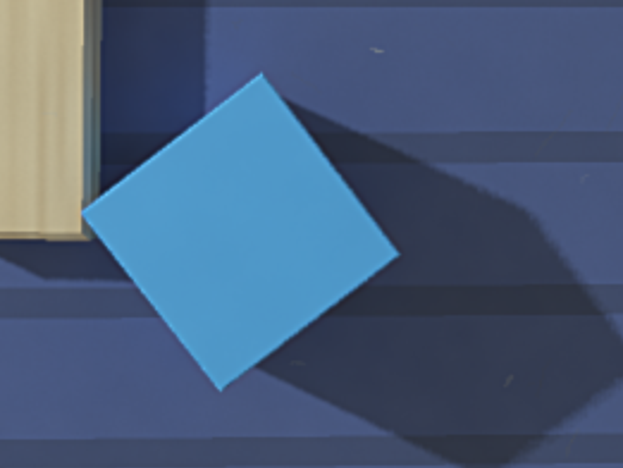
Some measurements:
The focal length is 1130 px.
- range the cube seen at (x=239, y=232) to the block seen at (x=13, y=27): 5.9cm.
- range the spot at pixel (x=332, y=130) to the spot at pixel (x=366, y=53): 1.6cm.
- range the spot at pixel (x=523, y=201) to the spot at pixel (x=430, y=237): 2.0cm.
